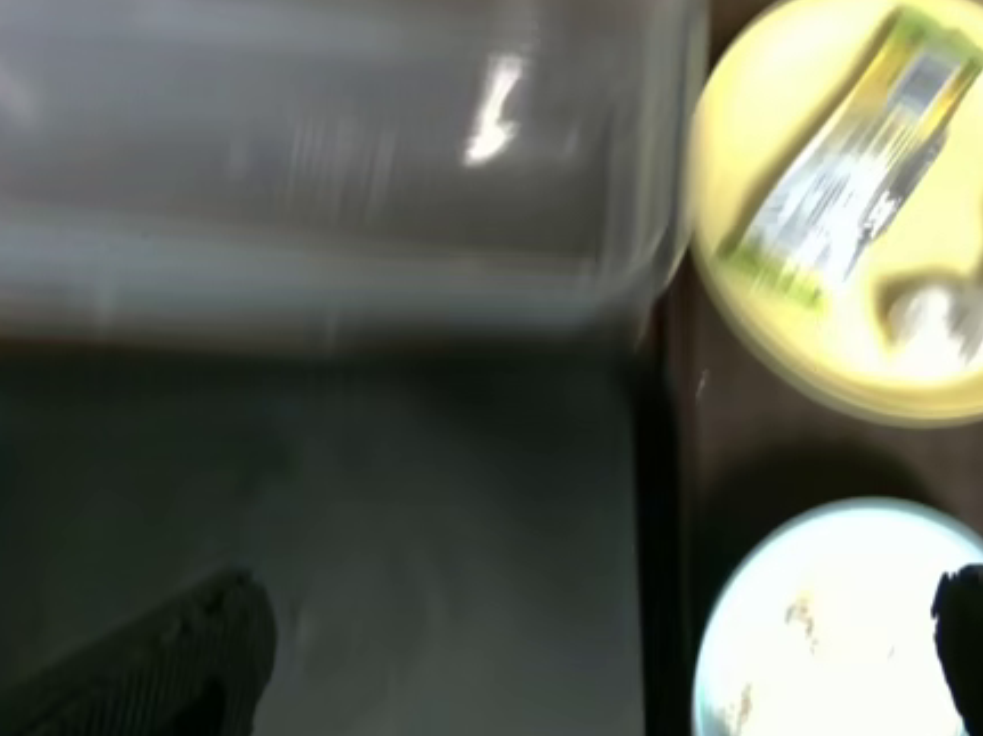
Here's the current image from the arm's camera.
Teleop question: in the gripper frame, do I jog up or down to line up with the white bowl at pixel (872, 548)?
down
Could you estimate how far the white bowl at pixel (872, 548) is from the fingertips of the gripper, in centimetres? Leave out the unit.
22.0
